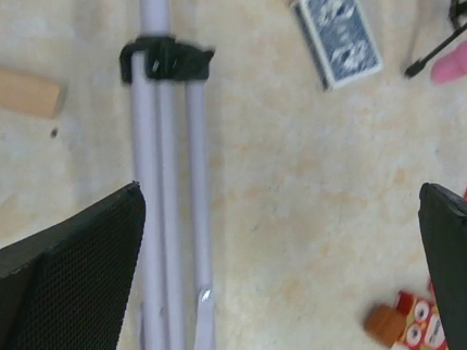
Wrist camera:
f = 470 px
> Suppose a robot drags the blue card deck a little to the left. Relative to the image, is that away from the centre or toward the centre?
toward the centre
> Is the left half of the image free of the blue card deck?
yes
